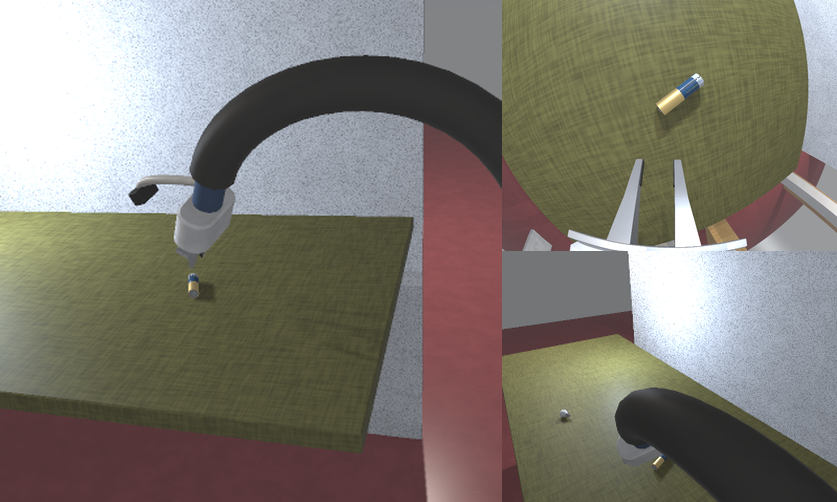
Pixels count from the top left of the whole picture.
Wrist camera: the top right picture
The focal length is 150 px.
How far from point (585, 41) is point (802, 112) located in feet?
1.610

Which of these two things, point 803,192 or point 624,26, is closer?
point 624,26

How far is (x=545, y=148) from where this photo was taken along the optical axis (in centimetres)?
16.2

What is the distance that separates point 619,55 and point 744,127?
8.91 inches

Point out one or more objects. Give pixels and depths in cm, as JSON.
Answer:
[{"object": "battery", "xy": [680, 94], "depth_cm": 17.2}]

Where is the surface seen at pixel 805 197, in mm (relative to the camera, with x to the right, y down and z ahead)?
(1071, 566, 708)

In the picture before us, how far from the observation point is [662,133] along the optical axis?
20.1 cm

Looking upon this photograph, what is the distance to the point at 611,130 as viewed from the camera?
0.182 m

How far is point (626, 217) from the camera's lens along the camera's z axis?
7.8cm

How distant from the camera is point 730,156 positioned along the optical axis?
248 mm

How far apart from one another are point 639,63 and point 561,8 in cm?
14.2

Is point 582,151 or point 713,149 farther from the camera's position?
point 713,149

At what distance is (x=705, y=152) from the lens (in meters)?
0.229

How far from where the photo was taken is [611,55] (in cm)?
15.4

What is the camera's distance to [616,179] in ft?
0.673

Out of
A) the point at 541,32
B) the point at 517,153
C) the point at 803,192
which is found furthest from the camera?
the point at 803,192

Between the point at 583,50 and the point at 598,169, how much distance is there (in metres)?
0.165

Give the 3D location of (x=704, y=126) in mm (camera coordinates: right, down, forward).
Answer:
(51, 2, 214)
